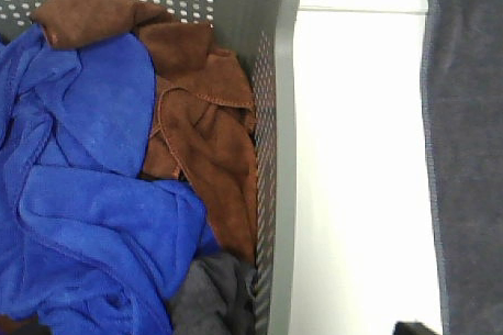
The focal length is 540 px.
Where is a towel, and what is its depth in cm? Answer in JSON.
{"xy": [31, 219], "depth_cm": 38.3}
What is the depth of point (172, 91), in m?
0.426
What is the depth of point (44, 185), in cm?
38.5
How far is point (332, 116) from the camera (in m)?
0.483
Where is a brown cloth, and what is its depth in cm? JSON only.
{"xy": [204, 107], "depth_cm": 43.1}
